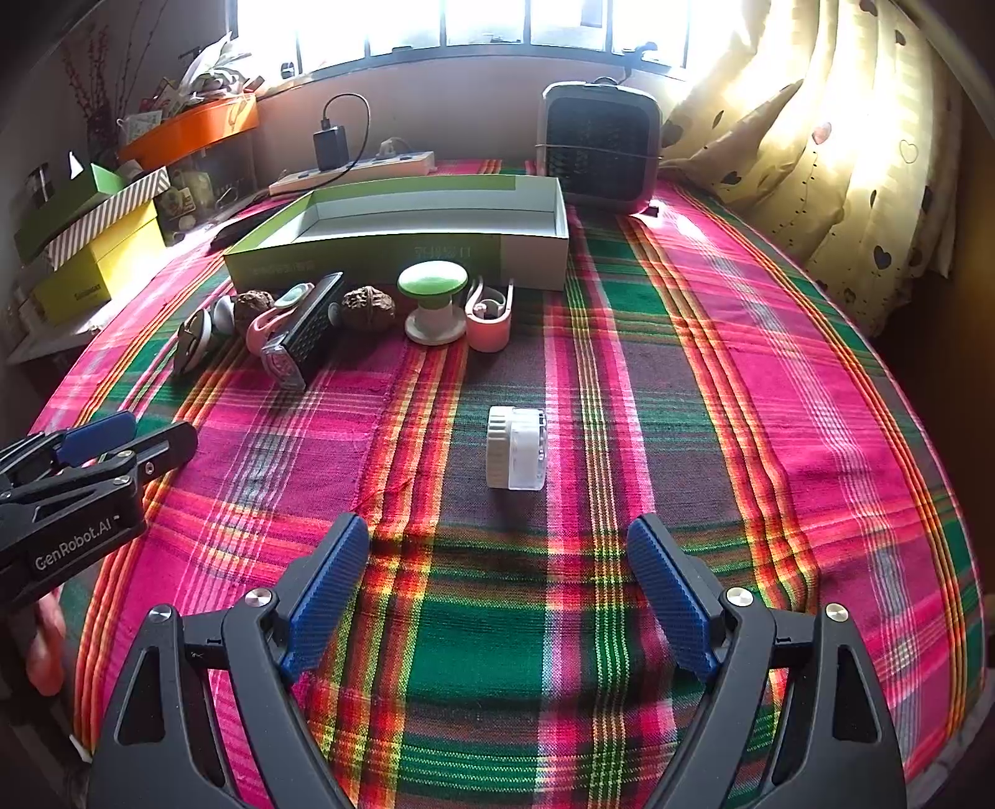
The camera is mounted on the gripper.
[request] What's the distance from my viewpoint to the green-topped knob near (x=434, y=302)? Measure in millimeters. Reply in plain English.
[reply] Looking through the camera, the green-topped knob near (x=434, y=302) is about 168 mm away.
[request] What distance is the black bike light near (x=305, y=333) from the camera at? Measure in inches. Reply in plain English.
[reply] The distance from the camera to the black bike light near (x=305, y=333) is 6 in.
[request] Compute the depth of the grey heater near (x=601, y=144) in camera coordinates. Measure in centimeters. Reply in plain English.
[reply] The range from the camera to the grey heater near (x=601, y=144) is 27 cm.
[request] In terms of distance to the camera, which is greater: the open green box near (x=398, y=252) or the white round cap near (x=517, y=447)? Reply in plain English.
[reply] Given the open green box near (x=398, y=252) and the white round cap near (x=517, y=447), the farther one from the lens is the open green box.
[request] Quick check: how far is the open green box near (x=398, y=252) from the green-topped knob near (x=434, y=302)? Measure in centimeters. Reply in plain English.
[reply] Between the open green box near (x=398, y=252) and the green-topped knob near (x=434, y=302), the distance is 6 cm.
